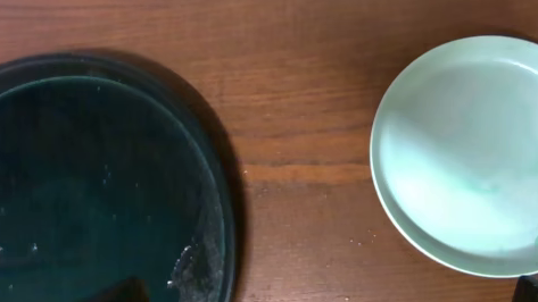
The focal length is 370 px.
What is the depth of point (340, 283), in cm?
30.0
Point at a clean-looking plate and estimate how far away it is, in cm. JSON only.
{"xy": [497, 158], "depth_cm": 29.9}
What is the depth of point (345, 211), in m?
0.309
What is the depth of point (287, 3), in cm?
34.5
